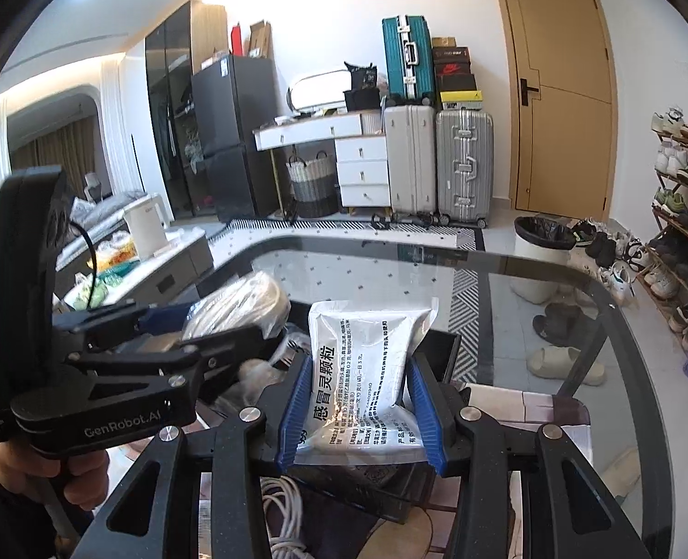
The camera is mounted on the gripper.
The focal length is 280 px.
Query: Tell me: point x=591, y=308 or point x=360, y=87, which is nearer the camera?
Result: point x=591, y=308
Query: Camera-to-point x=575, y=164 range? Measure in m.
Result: 1.47
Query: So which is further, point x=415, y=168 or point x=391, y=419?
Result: point x=415, y=168
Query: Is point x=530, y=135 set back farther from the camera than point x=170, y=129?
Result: No
